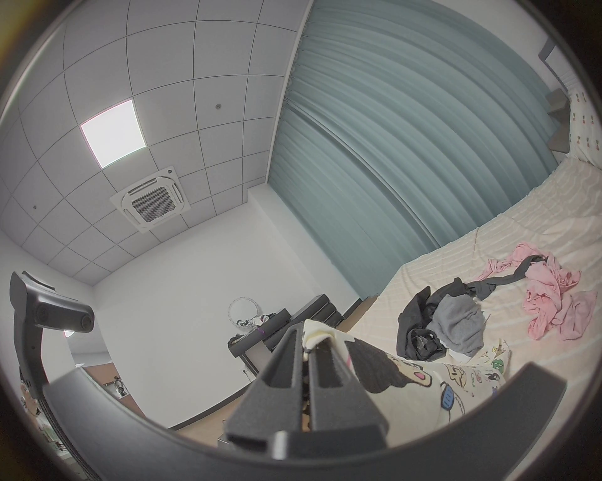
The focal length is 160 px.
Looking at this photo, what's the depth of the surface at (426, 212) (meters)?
Roughly 1.241 meters.
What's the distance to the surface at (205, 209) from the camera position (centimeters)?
That's 267.5 centimeters.
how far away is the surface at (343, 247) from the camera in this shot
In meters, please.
Estimated at 2.394 meters.
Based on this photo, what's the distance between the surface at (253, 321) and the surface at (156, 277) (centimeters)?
Close to 187.7 centimeters.
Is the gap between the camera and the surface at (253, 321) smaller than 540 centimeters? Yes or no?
Yes.
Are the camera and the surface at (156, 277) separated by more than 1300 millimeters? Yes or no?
Yes.
